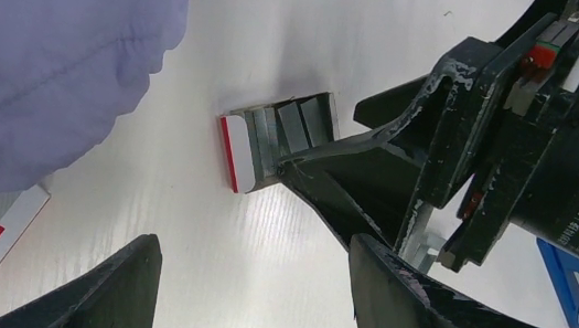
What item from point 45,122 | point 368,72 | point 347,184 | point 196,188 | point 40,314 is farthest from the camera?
point 368,72

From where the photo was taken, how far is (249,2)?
243mm

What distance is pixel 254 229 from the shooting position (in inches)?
9.91

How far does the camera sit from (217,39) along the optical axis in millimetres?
233

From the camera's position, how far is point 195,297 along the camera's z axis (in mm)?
232

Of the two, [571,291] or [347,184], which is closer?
[347,184]

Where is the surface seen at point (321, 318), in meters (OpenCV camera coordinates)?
(0.019, 0.094, 0.286)

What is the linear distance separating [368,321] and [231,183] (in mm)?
133

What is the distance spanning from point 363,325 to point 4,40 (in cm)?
12.0

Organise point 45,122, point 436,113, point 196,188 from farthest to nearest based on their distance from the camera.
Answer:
point 196,188
point 436,113
point 45,122

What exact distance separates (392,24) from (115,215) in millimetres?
209

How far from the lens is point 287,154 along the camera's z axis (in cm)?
25.2

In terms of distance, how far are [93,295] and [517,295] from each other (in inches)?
17.09

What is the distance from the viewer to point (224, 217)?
0.787ft

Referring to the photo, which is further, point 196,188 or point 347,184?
point 196,188

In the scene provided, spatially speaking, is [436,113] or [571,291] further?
[571,291]

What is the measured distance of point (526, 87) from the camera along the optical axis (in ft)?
0.47

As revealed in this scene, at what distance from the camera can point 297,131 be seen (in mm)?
256

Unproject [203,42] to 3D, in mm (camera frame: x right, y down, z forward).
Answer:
(-41, -58, 227)

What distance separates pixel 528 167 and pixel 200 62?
0.482 feet

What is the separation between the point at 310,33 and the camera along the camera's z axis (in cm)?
26.9

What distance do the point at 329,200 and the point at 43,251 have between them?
4.85 inches

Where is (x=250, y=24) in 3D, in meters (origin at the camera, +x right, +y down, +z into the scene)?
(-0.020, -0.070, 0.244)
